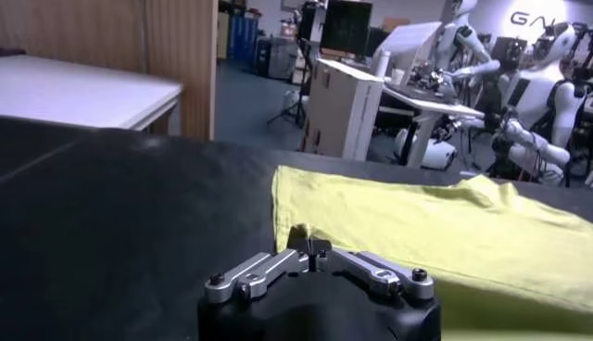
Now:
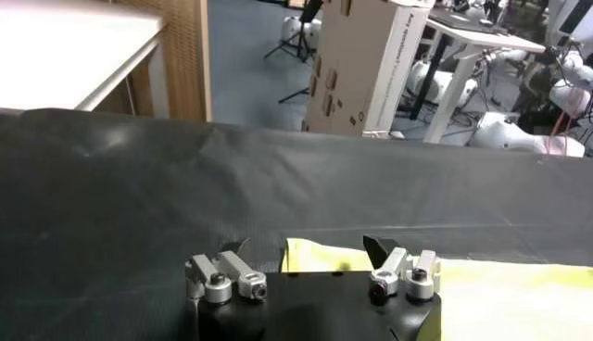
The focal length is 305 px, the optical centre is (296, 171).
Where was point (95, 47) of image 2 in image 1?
[137, 100]
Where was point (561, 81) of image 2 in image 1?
[515, 144]
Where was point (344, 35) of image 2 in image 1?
[325, 102]
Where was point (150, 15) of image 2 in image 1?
[172, 81]
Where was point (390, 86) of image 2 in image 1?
[358, 140]
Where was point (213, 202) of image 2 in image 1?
[205, 173]
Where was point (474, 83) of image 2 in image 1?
[452, 148]
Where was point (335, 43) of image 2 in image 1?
[319, 108]
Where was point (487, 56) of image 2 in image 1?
[454, 124]
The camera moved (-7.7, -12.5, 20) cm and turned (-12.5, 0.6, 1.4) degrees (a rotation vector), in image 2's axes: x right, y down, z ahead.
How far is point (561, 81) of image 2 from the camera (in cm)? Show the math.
Match in image 1: (515, 144)
Lens distortion: small
Without the rotation = (515, 144) rotated by (12.5, -0.6, -1.4) degrees = (519, 69)
Shift in x = 519 − 561 = -42 px
Pixels from centre = 519 − 296 = 223 px
Depth = (focal length × move right − pixels from centre × move ahead) ÷ shift = (305 × (-7.7) − 223 × 20) ÷ (-42) = (-2348.5 − 4460) ÷ (-42) = -6808.5 ÷ (-42) = 162.1 cm
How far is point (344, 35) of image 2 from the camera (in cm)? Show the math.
Match in image 1: (325, 102)
Lens distortion: small
Without the rotation = (325, 102) rotated by (12.5, -0.6, -1.4) degrees = (321, 27)
Shift in x = 321 − 344 = -23 px
Pixels from centre = 321 − 296 = 25 px
Depth = (focal length × move right − pixels from centre × move ahead) ÷ shift = (305 × (-7.7) − 25 × 20) ÷ (-23) = (-2348.5 − 500) ÷ (-23) = -2848.5 ÷ (-23) = 123.8 cm
